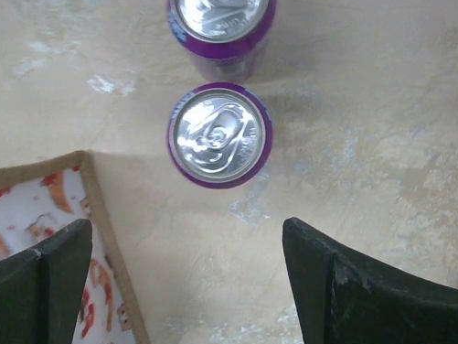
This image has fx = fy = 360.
The purple can at (221, 3) sits 5.1 inches from the gripper's fingertips.
For the fingers to line up with the tan-brown cat-printed canvas bag at (14, 207), the hand should shift 4.4 inches to the left.
In the gripper's forward direction, the gap from the tips to the tan-brown cat-printed canvas bag at (14, 207) measures 2.1 inches.
